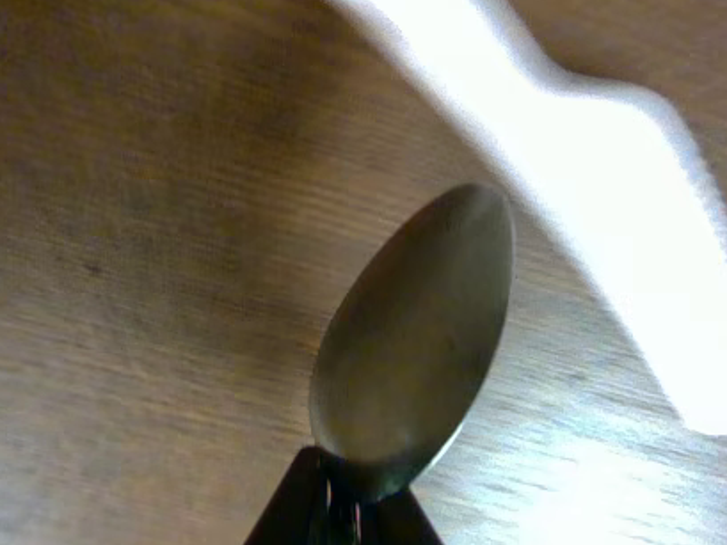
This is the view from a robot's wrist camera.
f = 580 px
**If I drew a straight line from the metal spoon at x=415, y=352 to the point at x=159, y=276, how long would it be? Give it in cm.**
4.6cm.

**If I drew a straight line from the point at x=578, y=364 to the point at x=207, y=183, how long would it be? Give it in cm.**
7.7cm.

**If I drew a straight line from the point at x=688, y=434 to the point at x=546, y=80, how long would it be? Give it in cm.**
8.1cm.

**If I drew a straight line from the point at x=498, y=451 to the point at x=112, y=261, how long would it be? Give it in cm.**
8.3cm.

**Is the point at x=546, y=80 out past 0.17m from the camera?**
No.

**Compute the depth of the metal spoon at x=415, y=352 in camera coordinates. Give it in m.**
0.086m.

